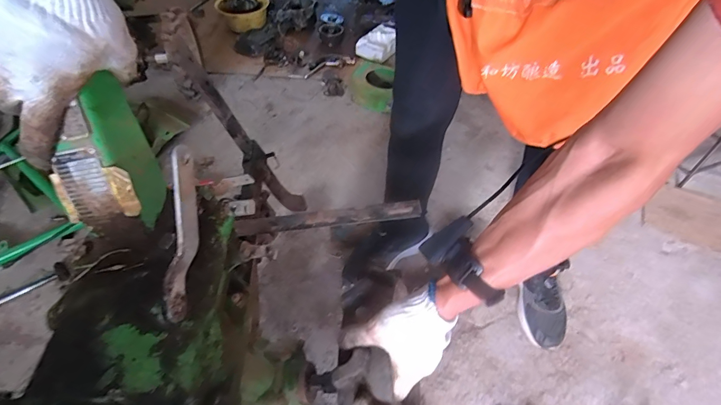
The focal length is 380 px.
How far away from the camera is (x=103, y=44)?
1.050 feet

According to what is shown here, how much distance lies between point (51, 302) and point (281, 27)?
1.558 meters

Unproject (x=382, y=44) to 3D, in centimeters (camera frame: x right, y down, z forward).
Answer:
(10.2, -73.4, 177.0)

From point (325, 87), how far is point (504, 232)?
1.367 metres

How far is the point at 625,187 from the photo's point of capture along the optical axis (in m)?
0.332

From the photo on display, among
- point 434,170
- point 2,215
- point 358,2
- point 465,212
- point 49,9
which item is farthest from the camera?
point 358,2

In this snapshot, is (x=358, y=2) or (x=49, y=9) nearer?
(x=49, y=9)

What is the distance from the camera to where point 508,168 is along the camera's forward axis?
1267 millimetres

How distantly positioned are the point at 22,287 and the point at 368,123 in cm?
116.4

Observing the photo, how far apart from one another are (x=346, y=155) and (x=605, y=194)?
1044 millimetres

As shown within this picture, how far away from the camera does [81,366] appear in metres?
0.311

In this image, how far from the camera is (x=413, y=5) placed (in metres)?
1.992

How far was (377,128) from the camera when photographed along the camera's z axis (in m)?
1.417

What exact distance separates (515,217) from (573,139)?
9.3cm

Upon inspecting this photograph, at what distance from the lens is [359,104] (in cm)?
150.2

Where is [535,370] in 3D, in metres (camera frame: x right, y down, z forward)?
(0.387, 0.373, 0.844)

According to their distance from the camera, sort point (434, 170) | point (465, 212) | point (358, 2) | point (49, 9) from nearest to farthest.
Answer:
1. point (49, 9)
2. point (434, 170)
3. point (465, 212)
4. point (358, 2)

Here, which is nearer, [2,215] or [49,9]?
[49,9]

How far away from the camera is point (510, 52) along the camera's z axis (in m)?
0.556

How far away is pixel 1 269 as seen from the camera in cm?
100.4

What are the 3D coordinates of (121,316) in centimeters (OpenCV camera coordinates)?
(-21.3, 10.2, 34.0)

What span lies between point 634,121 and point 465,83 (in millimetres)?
392

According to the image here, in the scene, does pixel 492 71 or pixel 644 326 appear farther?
pixel 644 326
